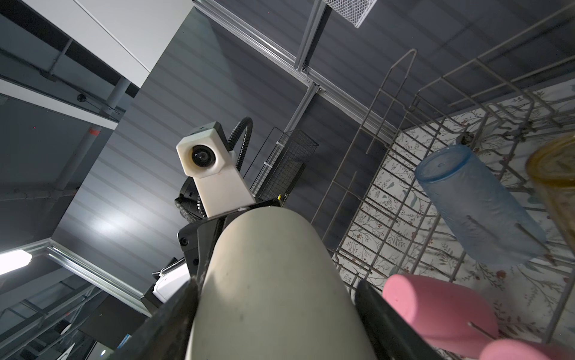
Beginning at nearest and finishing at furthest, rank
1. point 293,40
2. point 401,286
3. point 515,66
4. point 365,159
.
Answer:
point 401,286 → point 515,66 → point 293,40 → point 365,159

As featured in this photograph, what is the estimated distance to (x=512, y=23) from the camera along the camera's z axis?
0.355 metres

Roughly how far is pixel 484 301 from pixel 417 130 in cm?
53.3

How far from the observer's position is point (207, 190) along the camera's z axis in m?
0.181

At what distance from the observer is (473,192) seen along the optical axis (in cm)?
24.0

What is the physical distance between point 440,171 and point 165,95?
0.864 metres

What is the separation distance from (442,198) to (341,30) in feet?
1.674

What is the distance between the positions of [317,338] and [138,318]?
106.0cm

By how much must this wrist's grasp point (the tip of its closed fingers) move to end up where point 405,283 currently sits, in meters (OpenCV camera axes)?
(0.161, 0.077, 0.161)

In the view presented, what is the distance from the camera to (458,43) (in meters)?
0.429

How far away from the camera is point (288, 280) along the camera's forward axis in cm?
7.5

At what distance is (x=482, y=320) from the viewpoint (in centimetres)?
24.0

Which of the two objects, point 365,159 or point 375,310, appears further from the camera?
point 365,159

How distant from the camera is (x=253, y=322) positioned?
0.207ft

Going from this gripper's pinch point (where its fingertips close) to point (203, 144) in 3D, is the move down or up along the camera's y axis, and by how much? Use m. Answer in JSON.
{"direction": "up", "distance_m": 0.075}

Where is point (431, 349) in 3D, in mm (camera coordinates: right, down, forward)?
(45, 47, 59)

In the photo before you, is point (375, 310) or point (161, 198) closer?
point (375, 310)

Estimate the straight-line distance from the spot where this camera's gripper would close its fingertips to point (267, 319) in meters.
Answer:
0.033

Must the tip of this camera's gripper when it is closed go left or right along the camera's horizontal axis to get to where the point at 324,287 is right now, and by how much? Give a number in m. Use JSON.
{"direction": "right", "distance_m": 0.017}

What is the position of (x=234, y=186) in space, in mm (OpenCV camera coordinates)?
(-40, 8, 184)

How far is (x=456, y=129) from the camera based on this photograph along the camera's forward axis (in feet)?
1.683

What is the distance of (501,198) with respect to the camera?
9.34 inches

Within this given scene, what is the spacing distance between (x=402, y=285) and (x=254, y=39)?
84.3 centimetres

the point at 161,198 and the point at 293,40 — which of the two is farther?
the point at 161,198

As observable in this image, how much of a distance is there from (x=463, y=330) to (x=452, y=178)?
16.3 cm

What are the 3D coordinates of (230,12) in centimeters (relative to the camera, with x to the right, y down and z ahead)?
(-18.4, -58.5, 76.8)

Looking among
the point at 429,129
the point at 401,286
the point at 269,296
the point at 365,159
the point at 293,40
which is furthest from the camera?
the point at 365,159
